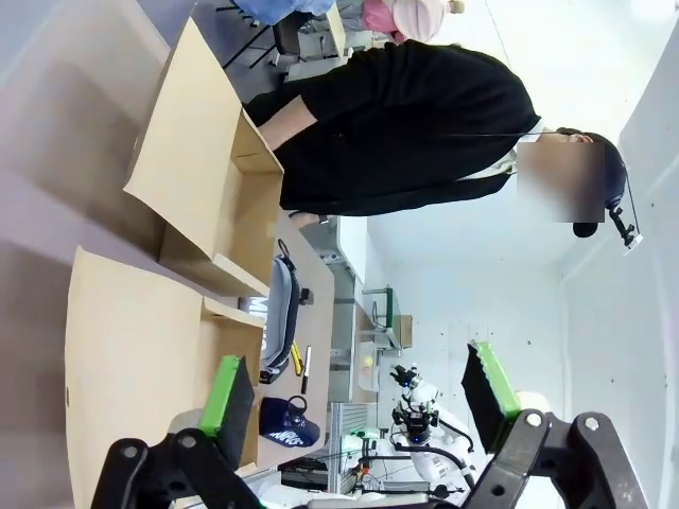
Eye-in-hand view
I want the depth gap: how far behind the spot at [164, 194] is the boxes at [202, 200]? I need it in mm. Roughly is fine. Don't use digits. Eighty-three millimetres.
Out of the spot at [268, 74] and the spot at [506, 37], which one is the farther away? The spot at [268, 74].
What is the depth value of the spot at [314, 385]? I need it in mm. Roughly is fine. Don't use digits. One thousand seventy-four millimetres.
